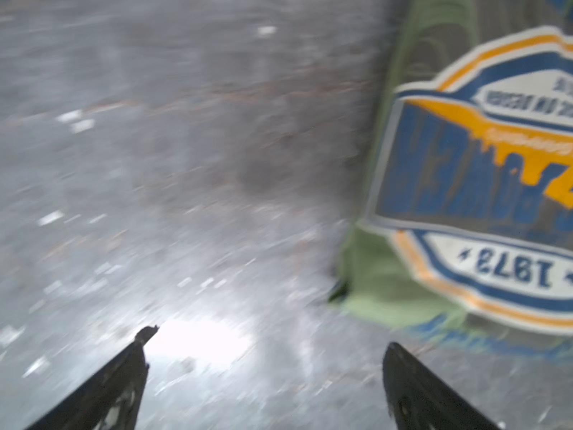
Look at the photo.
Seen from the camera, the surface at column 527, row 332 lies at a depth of 12.9 centimetres.
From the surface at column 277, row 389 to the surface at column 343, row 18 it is 20.7 centimetres.
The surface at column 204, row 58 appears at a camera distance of 12.0 centimetres.
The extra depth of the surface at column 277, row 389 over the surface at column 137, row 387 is 7.6 centimetres.
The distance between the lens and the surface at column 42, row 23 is 10.8 centimetres.
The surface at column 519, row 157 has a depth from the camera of 11.8 centimetres.
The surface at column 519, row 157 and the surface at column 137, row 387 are 18.2 centimetres apart.
